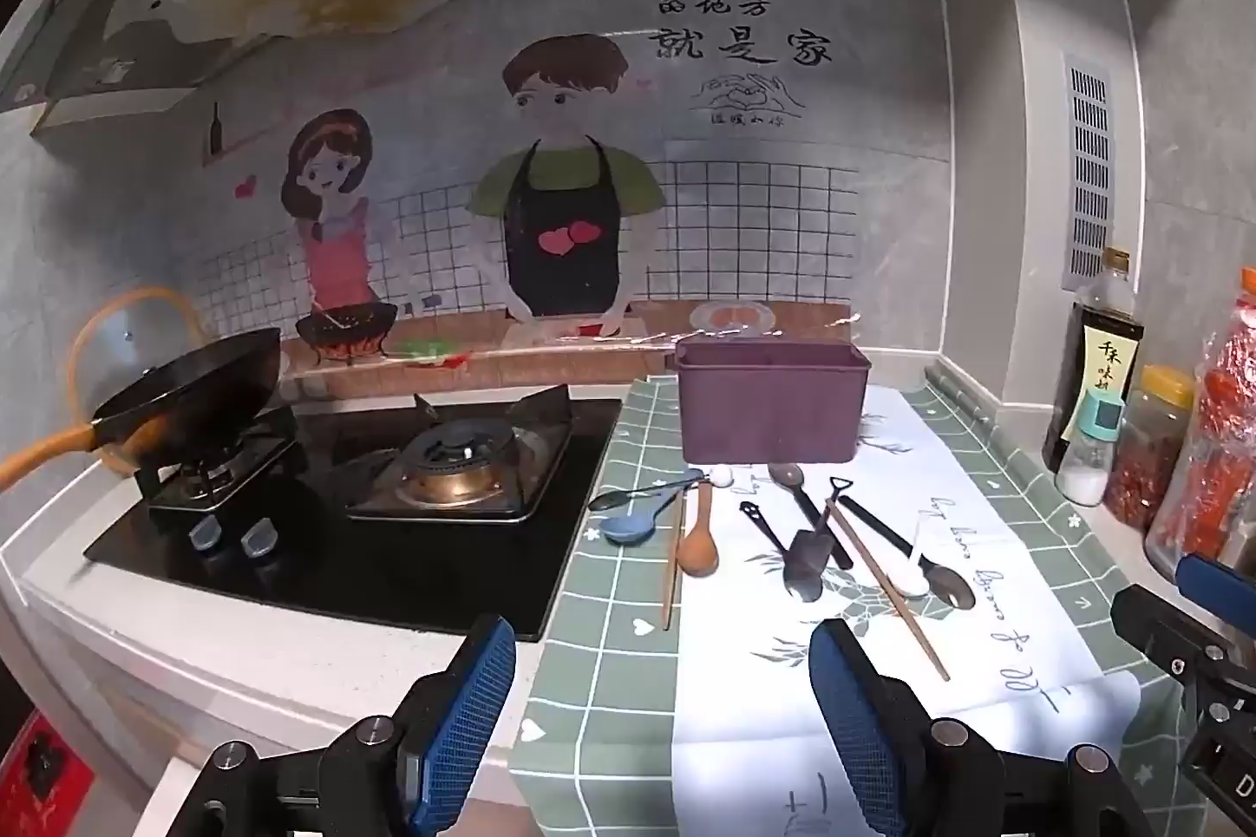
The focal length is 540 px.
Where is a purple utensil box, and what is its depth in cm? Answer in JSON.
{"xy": [755, 399], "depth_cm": 49.9}
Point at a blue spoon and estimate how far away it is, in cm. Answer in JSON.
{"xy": [636, 527], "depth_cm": 43.5}
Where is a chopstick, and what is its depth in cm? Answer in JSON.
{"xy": [896, 598], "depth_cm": 34.7}
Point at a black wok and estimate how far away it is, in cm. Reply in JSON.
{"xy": [240, 371], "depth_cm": 50.2}
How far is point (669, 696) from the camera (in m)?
0.293
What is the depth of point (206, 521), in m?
0.414
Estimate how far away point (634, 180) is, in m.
0.623
